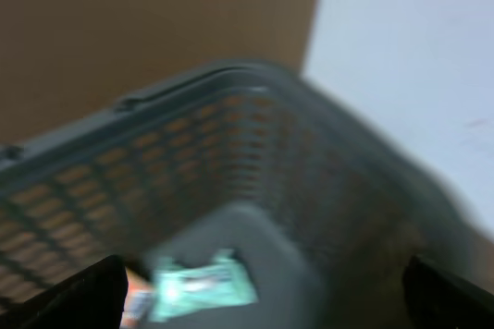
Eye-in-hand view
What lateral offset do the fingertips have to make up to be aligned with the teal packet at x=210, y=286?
0.070 meters to the left
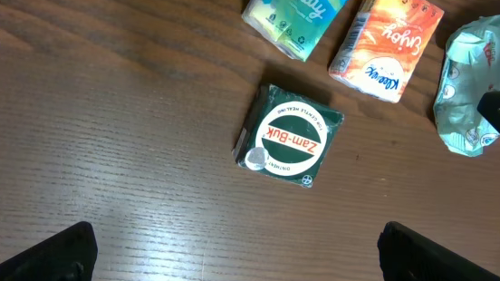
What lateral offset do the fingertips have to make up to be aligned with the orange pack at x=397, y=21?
0.113 meters to the right
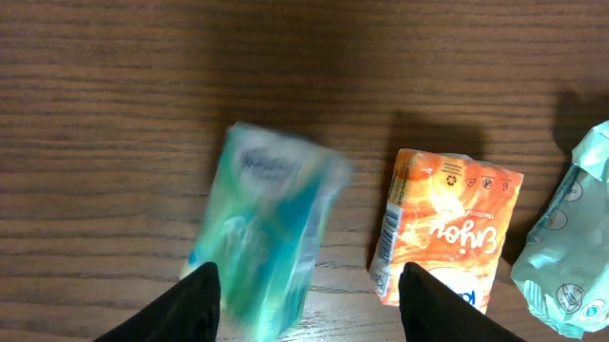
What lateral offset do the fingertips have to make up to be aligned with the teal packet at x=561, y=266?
0.126 meters to the right
